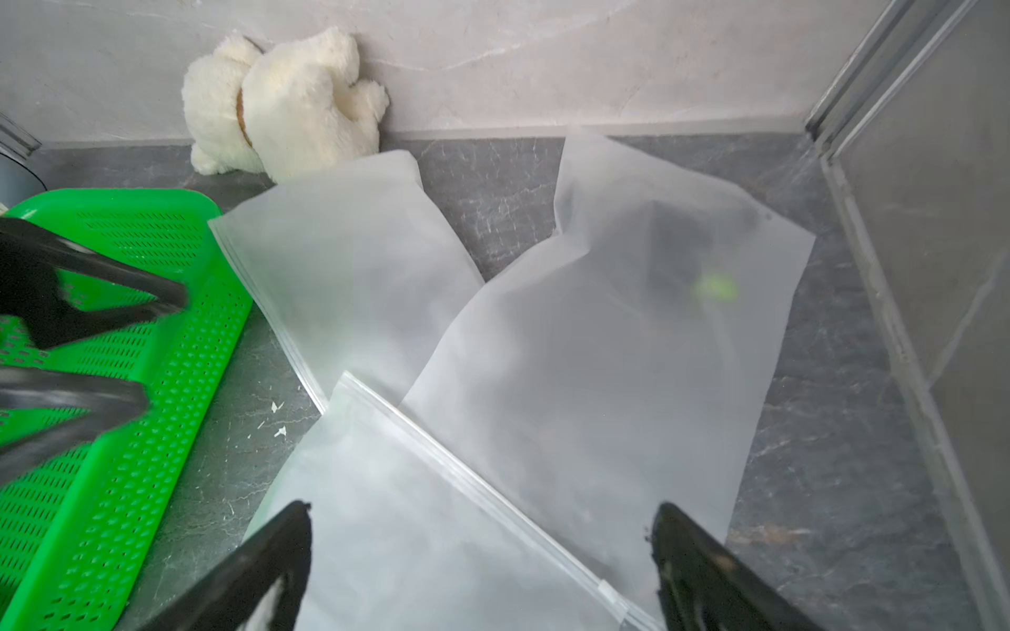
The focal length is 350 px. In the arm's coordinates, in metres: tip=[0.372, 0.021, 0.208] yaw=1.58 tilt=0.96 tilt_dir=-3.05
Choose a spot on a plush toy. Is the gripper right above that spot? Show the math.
Plush toy: at (282, 112)
Going straight down, the gripper lands at: (515, 519)
Error right in the picture ≈ -0.207 m
Error up in the picture ≈ 0.312 m
Picture right, in the arm's axes = (cos(yaw), sin(yaw)) = (cos(1.58), sin(1.58)) = (-0.009, 1.000)
Picture up, in the arm's axes = (-sin(yaw), cos(yaw)) = (-1.000, -0.009)
Move = error right · picture right + error up · picture up = -0.207 · (-0.009, 1.000) + 0.312 · (-1.000, -0.009) = (-0.310, -0.210) m
Goal = tip + move = (0.372, 0.021) + (-0.310, -0.210) = (0.062, -0.189) m
Distance to move = √((-0.310)² + (-0.210)²) = 0.374 m
Lined up (within 0.02 m)? 0.374 ≥ 0.02, so no
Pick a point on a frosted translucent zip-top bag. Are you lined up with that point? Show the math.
Frosted translucent zip-top bag: at (380, 574)
Going straight down, the gripper lands at: (515, 519)
Error right in the picture ≈ -0.098 m
Error up in the picture ≈ -0.034 m
Picture right, in the arm's axes = (cos(yaw), sin(yaw)) = (cos(1.58), sin(1.58)) = (-0.009, 1.000)
Picture up, in the arm's axes = (-sin(yaw), cos(yaw)) = (-1.000, -0.009)
Move = error right · picture right + error up · picture up = -0.098 · (-0.009, 1.000) + (-0.034) · (-1.000, -0.009) = (0.035, -0.098) m
Goal = tip + move = (0.372, 0.021) + (0.035, -0.098) = (0.407, -0.077) m
Distance to move = √(0.035² + (-0.098)²) = 0.104 m
Lined up (within 0.02 m)? 0.104 ≥ 0.02, so no
